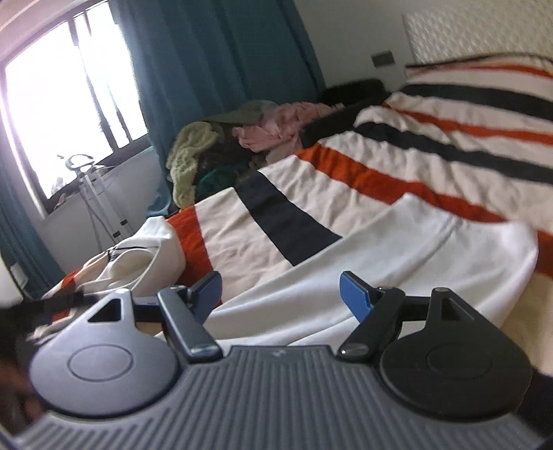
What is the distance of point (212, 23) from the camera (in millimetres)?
1413

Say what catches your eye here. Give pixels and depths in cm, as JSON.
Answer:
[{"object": "garment", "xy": [397, 256], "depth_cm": 30.7}, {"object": "bedspread", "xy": [432, 138], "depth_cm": 55.3}]

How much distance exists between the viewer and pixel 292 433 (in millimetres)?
32

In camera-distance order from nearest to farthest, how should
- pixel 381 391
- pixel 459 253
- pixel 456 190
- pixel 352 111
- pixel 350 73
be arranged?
1. pixel 381 391
2. pixel 459 253
3. pixel 456 190
4. pixel 352 111
5. pixel 350 73

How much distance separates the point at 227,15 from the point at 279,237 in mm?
1833

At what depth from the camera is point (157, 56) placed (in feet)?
4.302

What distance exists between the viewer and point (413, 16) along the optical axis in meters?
0.890

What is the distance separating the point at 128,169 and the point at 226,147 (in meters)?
0.756

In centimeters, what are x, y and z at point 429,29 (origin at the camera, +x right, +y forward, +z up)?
(72.5, 85.4, 90.4)

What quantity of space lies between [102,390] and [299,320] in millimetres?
253

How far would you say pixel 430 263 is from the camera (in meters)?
0.272

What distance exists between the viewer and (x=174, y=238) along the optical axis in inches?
17.22

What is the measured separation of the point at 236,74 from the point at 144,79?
2.127ft

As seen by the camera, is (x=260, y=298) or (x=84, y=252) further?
(x=84, y=252)

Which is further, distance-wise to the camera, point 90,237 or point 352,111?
point 90,237

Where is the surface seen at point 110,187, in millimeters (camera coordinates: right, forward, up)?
(-1164, 1463, 186)

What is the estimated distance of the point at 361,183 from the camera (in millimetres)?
522

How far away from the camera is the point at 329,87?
178.6 cm
